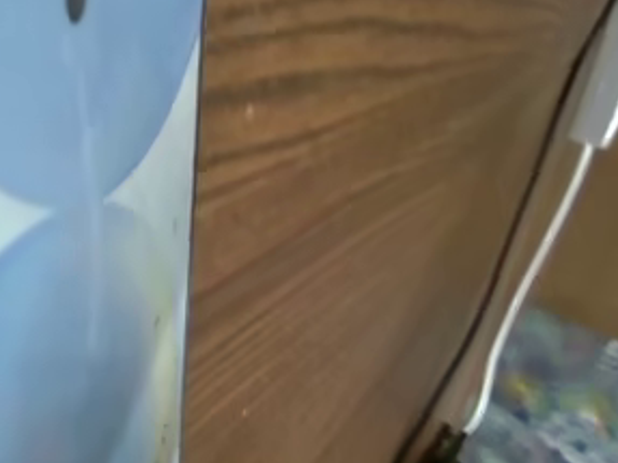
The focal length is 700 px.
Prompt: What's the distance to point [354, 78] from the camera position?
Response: 5.7 in

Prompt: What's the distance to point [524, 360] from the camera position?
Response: 38.8 in

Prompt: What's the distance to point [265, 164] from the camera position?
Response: 4.8 in

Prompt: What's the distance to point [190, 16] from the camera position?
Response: 3.3 in

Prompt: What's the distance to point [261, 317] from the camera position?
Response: 5.7 in

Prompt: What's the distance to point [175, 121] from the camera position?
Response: 3.4 in

